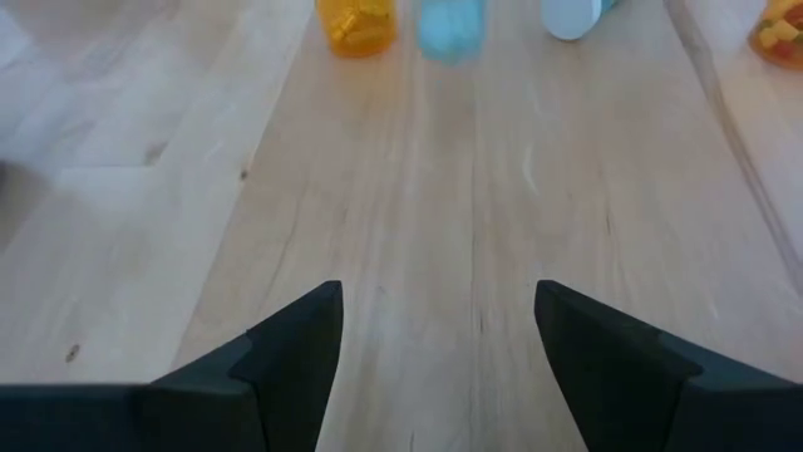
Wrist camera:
The side of the image the orange bottle at (358, 20) must move toward to reach the white cap at (567, 20) is the right.
best vertical move in the frame to get away from the orange bottle at (358, 20): down
